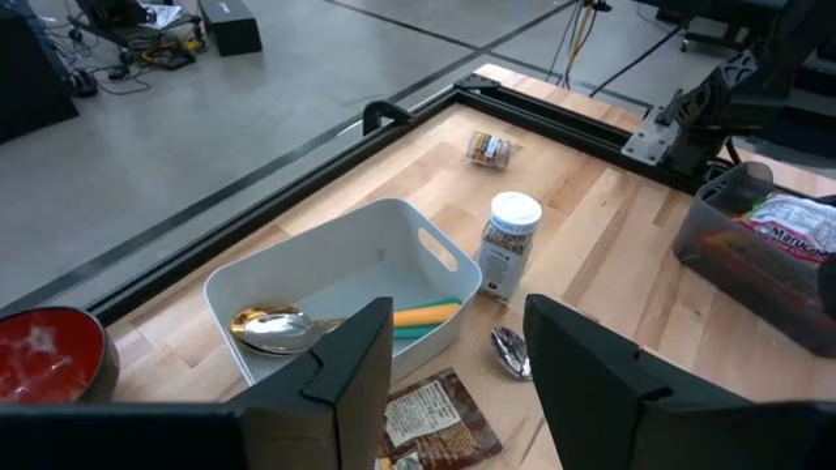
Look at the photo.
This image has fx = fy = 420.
**Question:** The white bin at pixel (342,290) left of the gripper?
**Answer:** Yep

**Question:** With depth held fixed, what translation aligns the gripper with the coloured handle at pixel (426,315) (millimetres)? Answer in a sentence.
**Answer:** The move is 7 millimetres to the left and 136 millimetres down.

**Question:** Which way, up or down in its own camera frame, should the end effector shift to point directly at the red bowl at pixel (46,355)? Answer in a sentence.
**Answer:** It's down.

**Question:** In the gripper's own coordinates, how far up or down is the brown sachet at pixel (431,417) from its approach axis (millimetres)? Answer in a sentence.
**Answer:** Shift 195 millimetres down to line up.

**Question:** For the brown sachet at pixel (431,417), what's the left/right correction for the gripper (millimetres)? Answer in a sentence.
**Answer:** I'd say 3 millimetres to the left.

**Question:** How far to the left or right of where the gripper is pointing is the red bowl at pixel (46,355) (millimetres)? Tell me briefly.
**Answer:** Close to 298 millimetres to the left.

**Question:** What's the camera's distance to the brown sachet at pixel (431,417) (millimetres)? Answer in a sentence.
**Answer:** It's roughly 339 millimetres from the lens.

**Question:** In the approach direction, what's the distance between the fingertips and the white bin at pixel (342,290) (millimetres)? Answer in a sentence.
**Answer:** The white bin at pixel (342,290) is 286 millimetres ahead.

